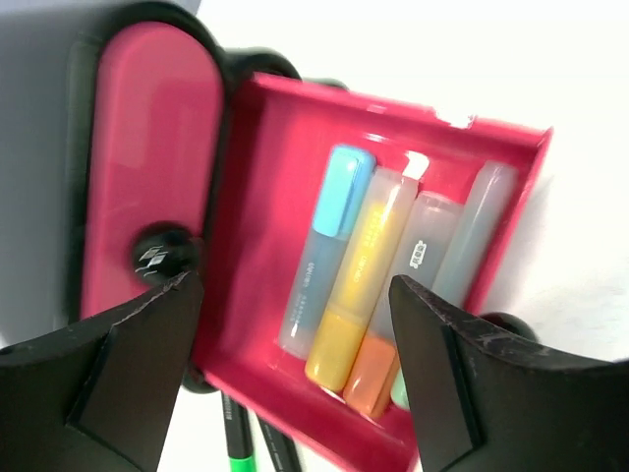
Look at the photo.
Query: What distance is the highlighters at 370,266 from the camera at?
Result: about 18.4cm
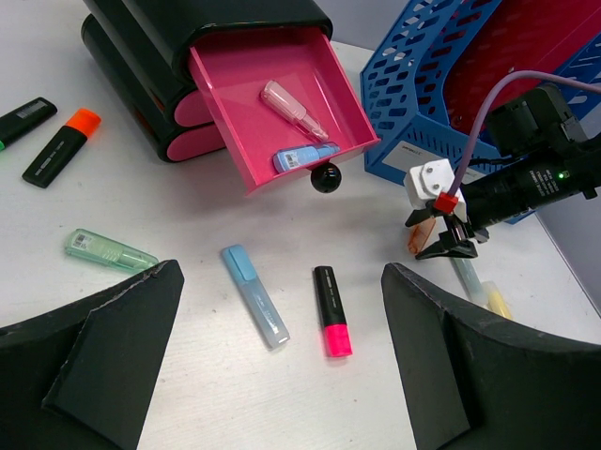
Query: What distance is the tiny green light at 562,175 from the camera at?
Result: about 36.3cm
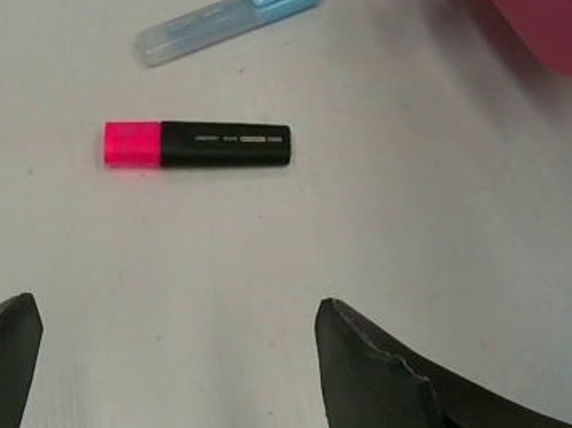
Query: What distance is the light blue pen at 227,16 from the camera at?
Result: about 38.3cm
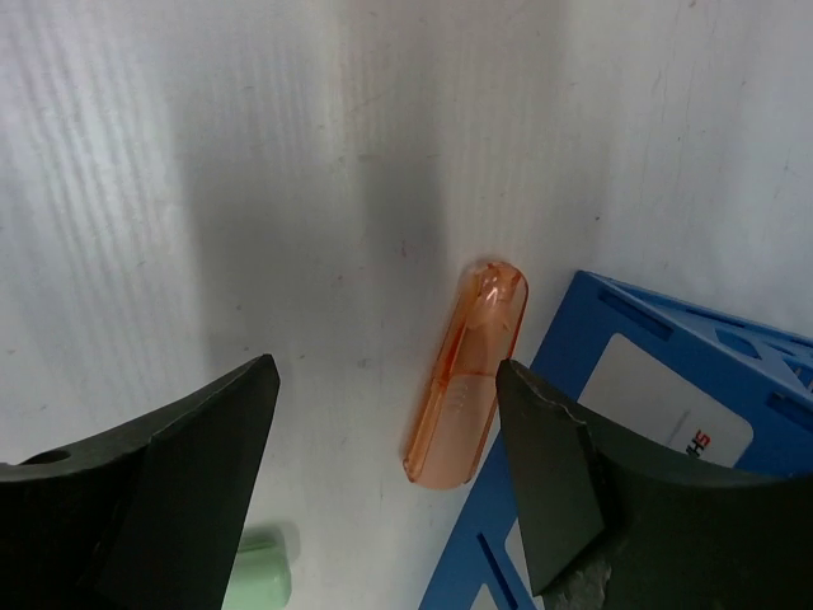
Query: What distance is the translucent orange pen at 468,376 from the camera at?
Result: about 16.4cm
